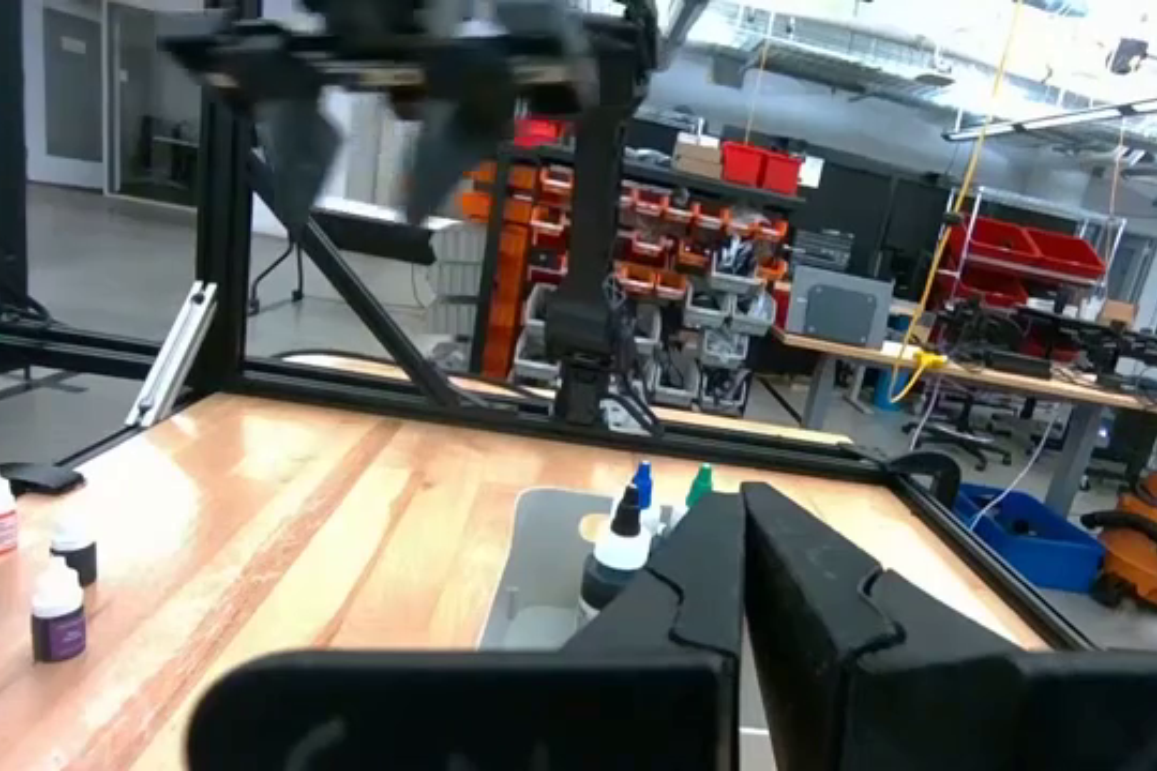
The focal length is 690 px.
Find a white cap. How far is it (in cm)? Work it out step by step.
Location: (56, 598)
Endpoints: (57, 557), (57, 615)
Size in pixels = 615 - 557 = 58 px
Physical size ≈ 2.6 cm
Depth = focal length × physical size / size in pixels = 690 × 2.6 / 58 = 30.9 cm
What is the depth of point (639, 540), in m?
0.364
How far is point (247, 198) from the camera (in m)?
0.646
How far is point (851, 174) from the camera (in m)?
4.694
